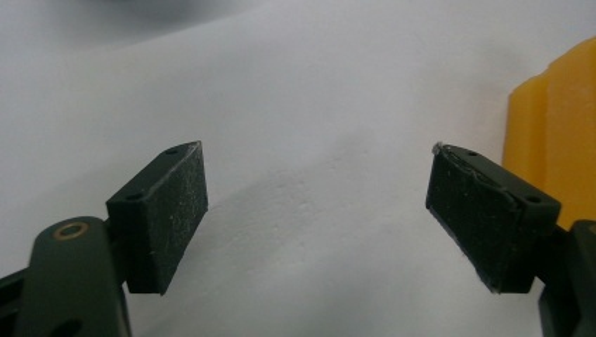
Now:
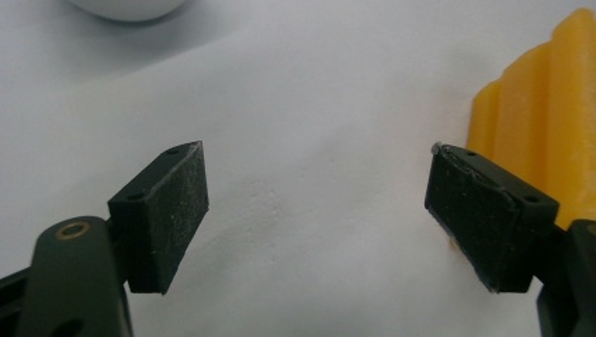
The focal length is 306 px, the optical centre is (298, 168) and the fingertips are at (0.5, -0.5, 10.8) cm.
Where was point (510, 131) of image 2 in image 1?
[566, 127]
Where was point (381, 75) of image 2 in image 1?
[413, 64]
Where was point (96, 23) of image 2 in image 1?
out of view
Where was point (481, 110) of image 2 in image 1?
[522, 106]
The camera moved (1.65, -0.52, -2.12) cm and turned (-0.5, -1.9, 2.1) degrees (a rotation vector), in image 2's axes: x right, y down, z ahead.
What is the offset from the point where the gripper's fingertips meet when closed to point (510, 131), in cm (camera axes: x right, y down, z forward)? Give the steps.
Same point in image 1: (566, 127)
Lens distortion: small
Corrected for the turn = (566, 127) rotated by (0.5, 1.9, -2.1) degrees = (583, 113)
Shift in x = 583 - 510 = 73 px
Pixels from centre = 583 - 298 = 285 px
Depth = (focal length * move right - pixels from centre * move ahead) / shift = (306 * 1.65 - 285 * (-2.12)) / 73 = (504.9 - (-604.2)) / 73 = 1109.1 / 73 = 15.2 cm
Right of the camera = (x - centre x) * depth / focal length = (510 - 298) * 15.2 / 306 = 10.5 cm
Down from the camera = (y - centre y) * depth / focal length = (131 - 168) * 15.2 / 306 = -1.8 cm
Offset = (right, down, depth) - fingertips = (10.5, -1.8, 15.2) - (0.5, -0.5, 10.8) = (10.0, -1.3, 4.4) cm
Between the fingers? no
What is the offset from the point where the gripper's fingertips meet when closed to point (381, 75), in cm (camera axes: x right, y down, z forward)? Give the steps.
Same point in image 1: (413, 64)
Lens distortion: small
Corrected for the turn = (413, 64) rotated by (0.5, 1.9, -2.1) degrees = (421, 55)
Shift in x = 421 - 381 = 40 px
Pixels from centre = 421 - 298 = 123 px
Depth = (focal length * move right - pixels from centre * move ahead) / shift = (306 * 1.65 - 123 * (-2.12)) / 40 = (504.9 - (-260.76)) / 40 = 765.66 / 40 = 19.1 cm
Right of the camera = (x - centre x) * depth / focal length = (381 - 298) * 19.1 / 306 = 5.2 cm
Down from the camera = (y - centre y) * depth / focal length = (75 - 168) * 19.1 / 306 = -5.8 cm
Offset = (right, down, depth) - fingertips = (5.2, -5.8, 19.1) - (0.5, -0.5, 10.8) = (4.7, -5.3, 8.3) cm
Between the fingers? no
